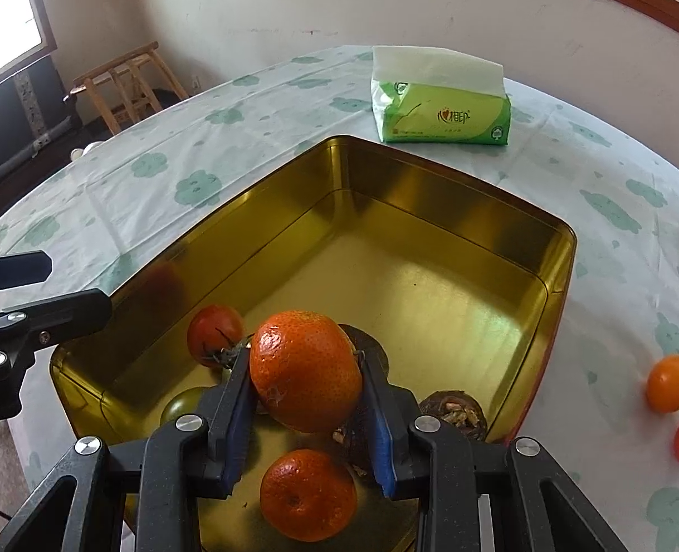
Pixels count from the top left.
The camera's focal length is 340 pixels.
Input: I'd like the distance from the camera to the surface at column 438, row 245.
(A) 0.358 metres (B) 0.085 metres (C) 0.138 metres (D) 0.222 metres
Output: D
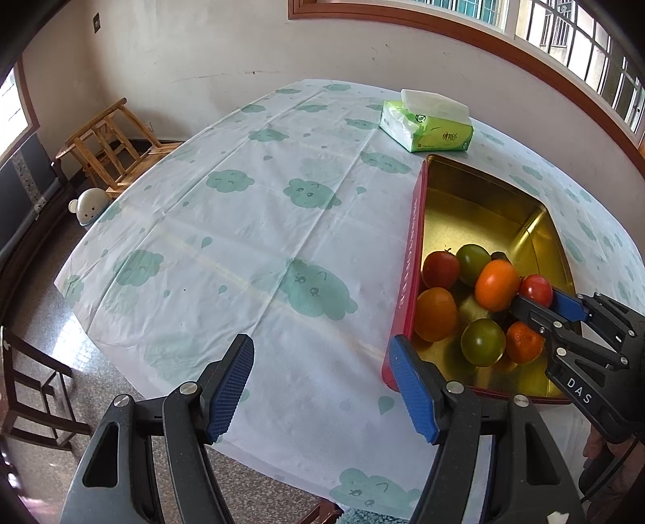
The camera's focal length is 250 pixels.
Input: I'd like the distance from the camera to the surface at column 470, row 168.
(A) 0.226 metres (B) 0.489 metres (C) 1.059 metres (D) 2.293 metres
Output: A
